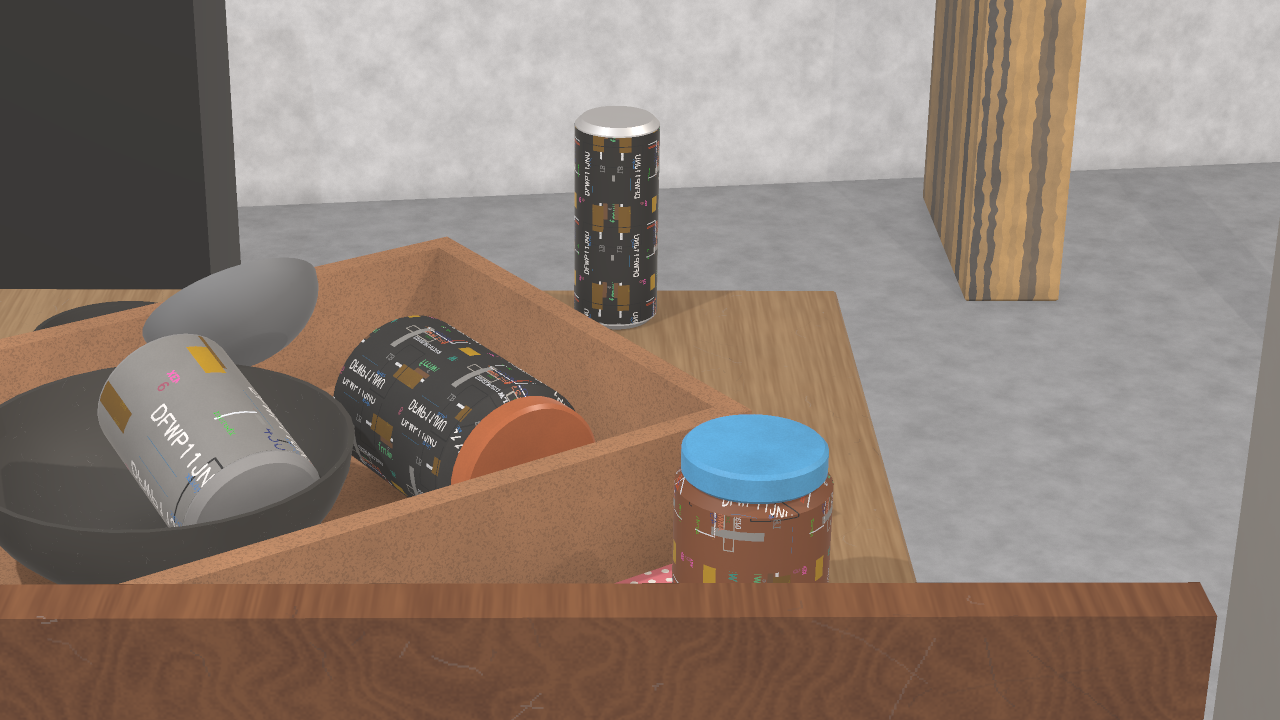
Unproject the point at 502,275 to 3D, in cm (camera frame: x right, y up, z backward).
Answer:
(-8.0, 4.9, -135.3)

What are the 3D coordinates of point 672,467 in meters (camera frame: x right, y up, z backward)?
(0.016, -0.054, -1.169)

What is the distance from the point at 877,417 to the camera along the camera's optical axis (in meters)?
3.52

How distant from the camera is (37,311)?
58.53 inches

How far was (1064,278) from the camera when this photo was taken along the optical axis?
13.281 ft

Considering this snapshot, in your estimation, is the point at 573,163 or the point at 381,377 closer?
the point at 381,377

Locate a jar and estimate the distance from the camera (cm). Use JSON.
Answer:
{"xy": [447, 408], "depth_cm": 116.9}

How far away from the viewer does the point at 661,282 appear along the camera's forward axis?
4005 mm

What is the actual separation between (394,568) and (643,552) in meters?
0.15

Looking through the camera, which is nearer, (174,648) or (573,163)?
(174,648)

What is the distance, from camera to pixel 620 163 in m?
1.42

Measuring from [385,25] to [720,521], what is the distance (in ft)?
10.70

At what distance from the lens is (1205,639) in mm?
676

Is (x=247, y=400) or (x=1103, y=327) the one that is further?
(x=1103, y=327)

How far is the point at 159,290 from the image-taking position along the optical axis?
1522mm

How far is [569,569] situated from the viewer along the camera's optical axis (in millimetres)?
1151

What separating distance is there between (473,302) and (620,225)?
120 mm

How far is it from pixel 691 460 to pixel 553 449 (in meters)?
0.11
